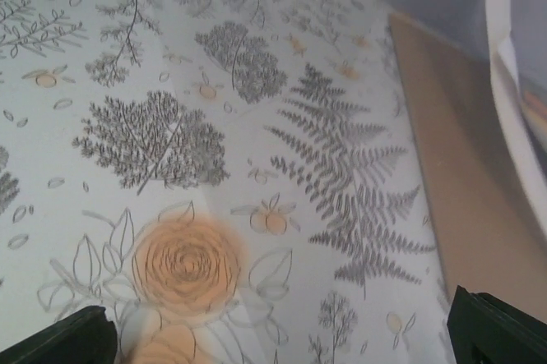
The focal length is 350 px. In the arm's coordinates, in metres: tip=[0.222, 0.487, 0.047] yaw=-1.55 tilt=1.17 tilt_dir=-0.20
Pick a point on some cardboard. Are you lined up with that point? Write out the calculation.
Cardboard: at (458, 164)
Where the gripper would land, going straight down: (238, 355)
Gap right in the image ≈ 0.144 m
Gap up in the image ≈ 0.138 m
Image right, in the arm's axes = (cos(yaw), sin(yaw)) = (cos(-1.55), sin(-1.55)) = (0.021, -1.000)
Image up, in the arm's axes = (-sin(yaw), cos(yaw)) = (1.000, 0.021)
Move = gap right × image right + gap up × image up = 0.144 × (0.021, -1.000) + 0.138 × (1.000, 0.021) = (0.141, -0.141) m
Target = tip + move = (0.222, 0.487) + (0.141, -0.141) = (0.363, 0.346) m
Length of the move = √(0.141² + (-0.141)²) = 0.199 m
Lined up (within 0.02 m)? 0.199 ≥ 0.02, so no
